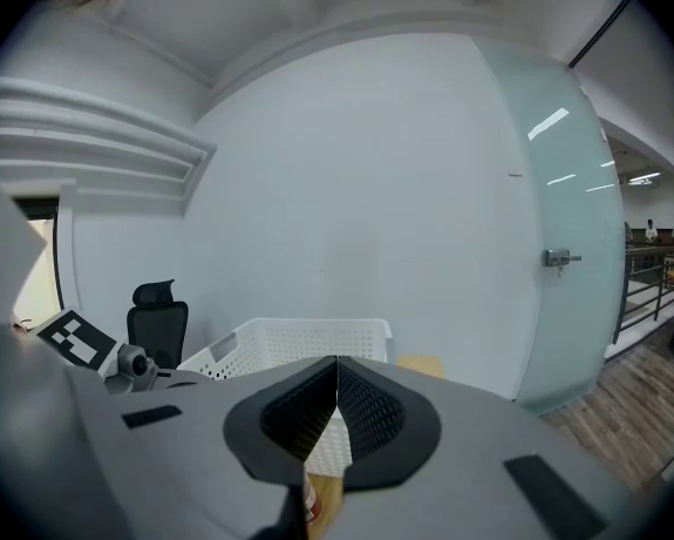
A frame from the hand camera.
Query: Let me know the depth of pixel column 341, row 215.
Options: 0.406 m | 0.195 m | 1.762 m | 0.846 m
Result: 0.846 m
Query: Check whether pixel column 311, row 108 lies at a greater depth than pixel column 249, row 121.
Options: No | Yes
Result: No
Query: Tell me the distance from the viewpoint to pixel column 482, row 159.
Options: 0.607 m | 0.406 m
Result: 0.607 m
Query: Please compare pixel column 247, row 225 and pixel column 264, row 384 and say which is nearer to the camera.
Options: pixel column 247, row 225 | pixel column 264, row 384
Result: pixel column 264, row 384
